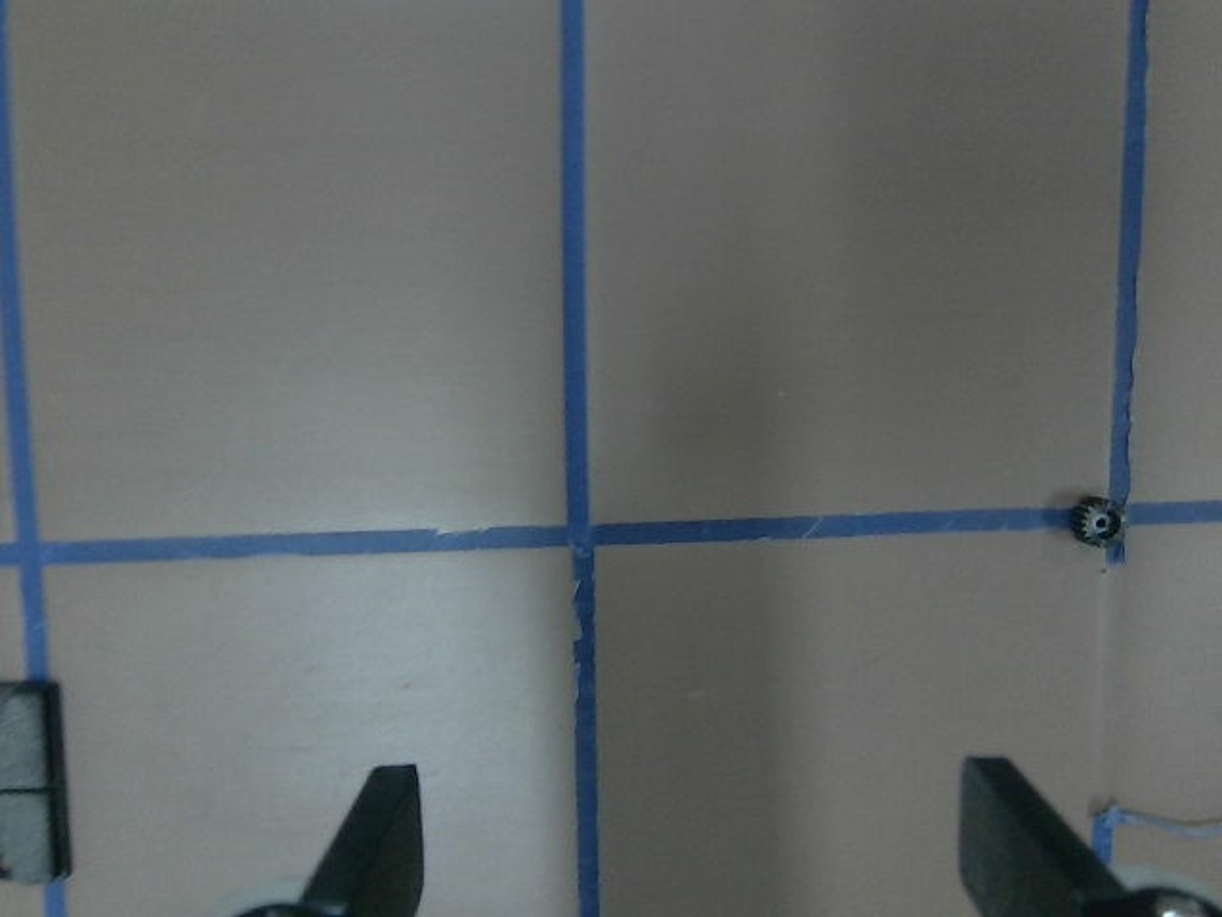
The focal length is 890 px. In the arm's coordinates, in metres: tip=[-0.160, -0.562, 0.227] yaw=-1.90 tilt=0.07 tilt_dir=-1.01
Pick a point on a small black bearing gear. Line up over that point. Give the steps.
Small black bearing gear: pixel (1096, 516)
Going straight down, the gripper lands at: (626, 559)
Error right in the image ≈ 0.209 m
Error up in the image ≈ 0.015 m
Image right, in the arm's axes = (cos(yaw), sin(yaw)) = (cos(-1.90), sin(-1.90)) = (-0.323, -0.946)
Image up, in the arm's axes = (-sin(yaw), cos(yaw)) = (0.946, -0.323)
Move = error right × image right + error up × image up = 0.209 × (-0.323, -0.946) + 0.015 × (0.946, -0.323) = (-0.053, -0.203) m
Goal = tip + move = (-0.160, -0.562) + (-0.053, -0.203) = (-0.213, -0.765) m
Length of the move = √((-0.053)² + (-0.203)²) = 0.210 m
Already lined up (within 0.02 m)? 0.210 ≥ 0.02, so no
